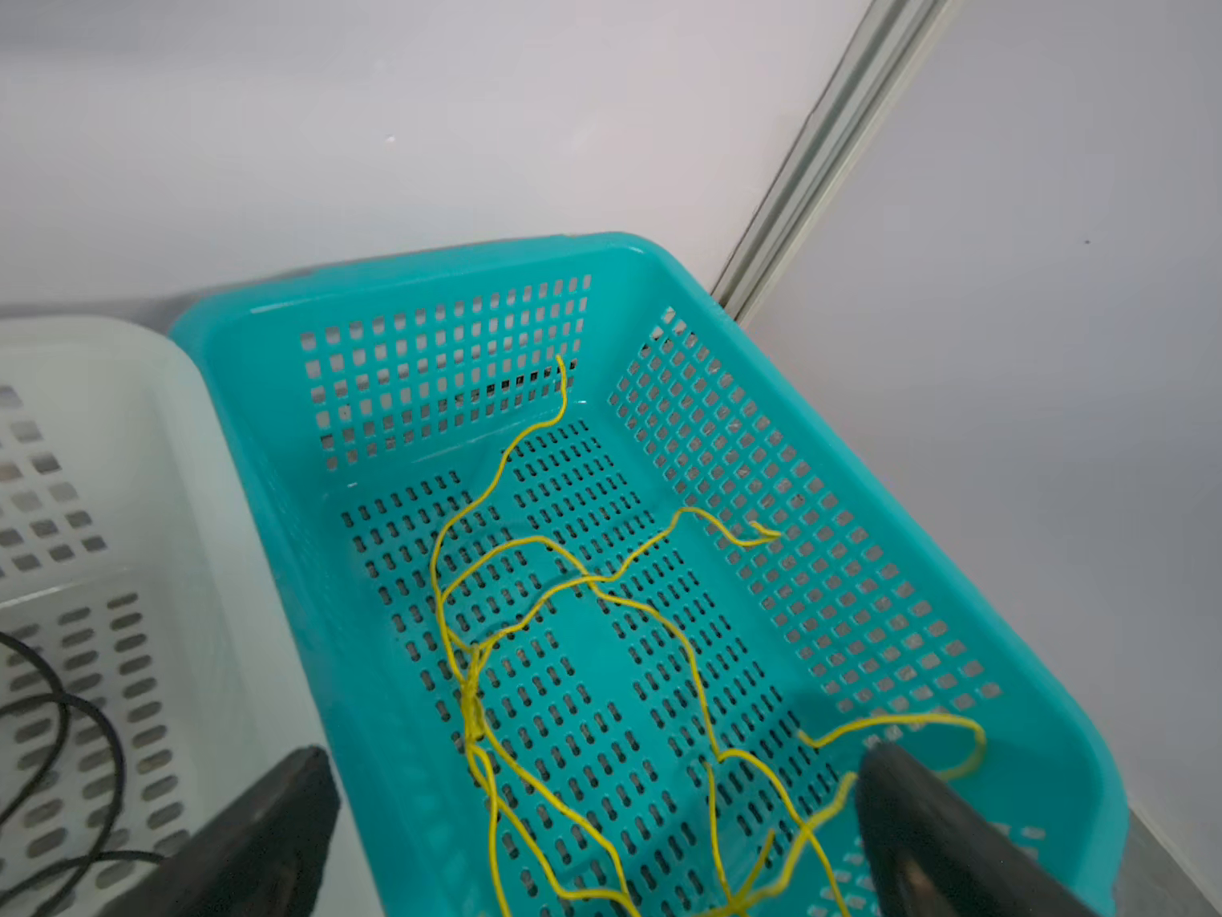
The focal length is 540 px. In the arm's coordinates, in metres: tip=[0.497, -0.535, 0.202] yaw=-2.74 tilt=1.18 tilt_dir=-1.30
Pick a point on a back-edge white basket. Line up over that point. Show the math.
Back-edge white basket: pixel (27, 496)
Where the gripper would land: (458, 880)
Error right in the picture ≈ -0.179 m
Error up in the picture ≈ 0.103 m
Picture right, in the arm's axes = (cos(yaw), sin(yaw)) = (cos(-2.74), sin(-2.74)) = (-0.920, -0.391)
Picture up, in the arm's axes = (-sin(yaw), cos(yaw)) = (0.391, -0.920)
Move = error right × picture right + error up × picture up = -0.179 × (-0.920, -0.391) + 0.103 × (0.391, -0.920) = (0.205, -0.025) m
Goal = tip + move = (0.497, -0.535) + (0.205, -0.025) = (0.702, -0.560) m
Distance to move = √(0.205² + (-0.025)²) = 0.207 m
Lined up before the move (within 0.02 m)? 0.207 ≥ 0.02, so no
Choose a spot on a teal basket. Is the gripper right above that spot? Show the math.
Teal basket: pixel (380, 369)
Where the gripper would land: (458, 880)
Error right in the picture ≈ -0.072 m
Error up in the picture ≈ 0.187 m
Picture right, in the arm's axes = (cos(yaw), sin(yaw)) = (cos(-2.74), sin(-2.74)) = (-0.920, -0.391)
Picture up, in the arm's axes = (-sin(yaw), cos(yaw)) = (0.391, -0.920)
Move = error right × picture right + error up × picture up = -0.072 × (-0.920, -0.391) + 0.187 × (0.391, -0.920) = (0.139, -0.144) m
Goal = tip + move = (0.497, -0.535) + (0.139, -0.144) = (0.636, -0.679) m
Distance to move = √(0.139² + (-0.144)²) = 0.200 m
Lined up (within 0.02 m)? 0.200 ≥ 0.02, so no
